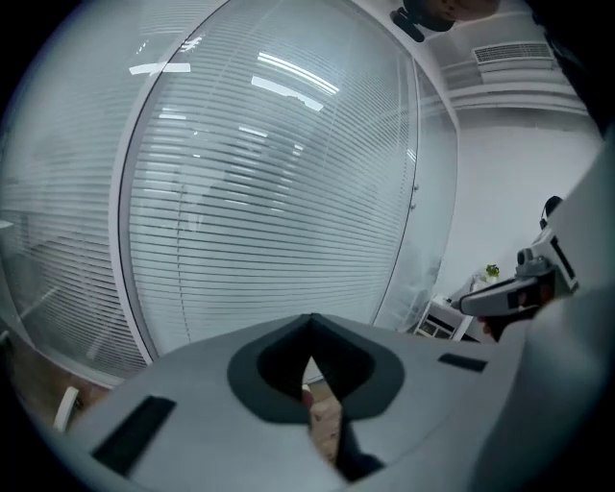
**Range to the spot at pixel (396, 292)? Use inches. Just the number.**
30.5

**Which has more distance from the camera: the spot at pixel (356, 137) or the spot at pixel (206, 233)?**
spot at pixel (356, 137)

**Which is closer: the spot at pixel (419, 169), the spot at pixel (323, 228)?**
spot at pixel (323, 228)

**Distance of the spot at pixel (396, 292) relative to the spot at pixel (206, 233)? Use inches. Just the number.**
37.4

